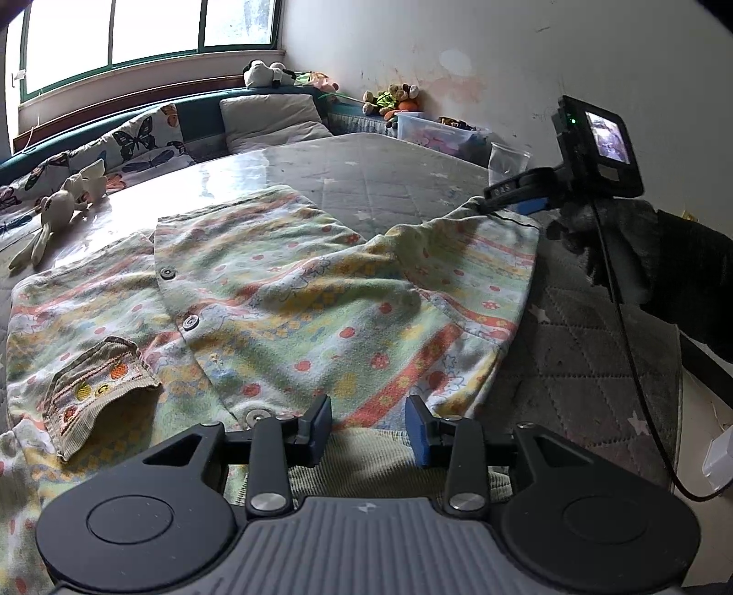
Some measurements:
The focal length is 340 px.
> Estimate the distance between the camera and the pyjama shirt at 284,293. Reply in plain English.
The picture puts the pyjama shirt at 284,293 at a depth of 9.1 in.
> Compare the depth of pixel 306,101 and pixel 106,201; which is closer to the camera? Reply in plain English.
Of the two, pixel 306,101 and pixel 106,201, the one nearest the camera is pixel 106,201.
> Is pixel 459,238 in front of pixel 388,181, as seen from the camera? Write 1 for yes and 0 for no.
1
